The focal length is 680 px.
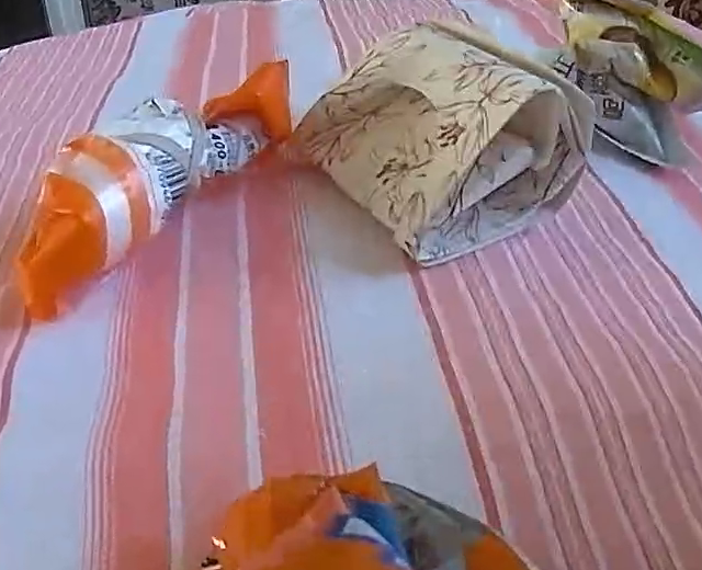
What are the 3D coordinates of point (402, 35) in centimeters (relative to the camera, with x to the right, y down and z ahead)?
(1.7, -8.7, 22.0)

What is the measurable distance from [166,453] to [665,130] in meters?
0.216

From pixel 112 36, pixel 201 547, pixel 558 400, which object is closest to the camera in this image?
pixel 201 547

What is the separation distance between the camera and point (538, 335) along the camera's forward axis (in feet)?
0.529

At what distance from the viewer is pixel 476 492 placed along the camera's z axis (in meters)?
0.129

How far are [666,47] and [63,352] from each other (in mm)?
234

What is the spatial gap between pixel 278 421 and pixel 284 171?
108 millimetres

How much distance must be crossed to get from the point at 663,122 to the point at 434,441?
17.6cm

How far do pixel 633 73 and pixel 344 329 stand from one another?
161 millimetres

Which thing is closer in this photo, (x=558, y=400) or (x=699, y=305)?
(x=558, y=400)

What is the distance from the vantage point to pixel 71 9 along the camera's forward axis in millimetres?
883

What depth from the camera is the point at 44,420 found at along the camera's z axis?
0.481ft

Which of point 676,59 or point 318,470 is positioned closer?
point 318,470

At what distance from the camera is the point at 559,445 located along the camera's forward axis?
0.136 m

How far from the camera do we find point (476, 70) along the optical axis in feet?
0.637

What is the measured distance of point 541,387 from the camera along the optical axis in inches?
5.83

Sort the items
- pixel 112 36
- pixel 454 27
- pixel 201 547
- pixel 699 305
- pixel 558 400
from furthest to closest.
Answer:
pixel 112 36
pixel 454 27
pixel 699 305
pixel 558 400
pixel 201 547

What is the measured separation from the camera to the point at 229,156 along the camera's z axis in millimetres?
212

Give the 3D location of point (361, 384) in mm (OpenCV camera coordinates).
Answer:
(2, 22, 151)

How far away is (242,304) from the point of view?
6.84 inches

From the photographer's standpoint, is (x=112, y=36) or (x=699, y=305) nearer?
(x=699, y=305)

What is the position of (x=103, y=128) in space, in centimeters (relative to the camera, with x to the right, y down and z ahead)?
(-7.3, -4.9, 18.8)

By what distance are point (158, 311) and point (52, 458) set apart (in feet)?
0.163
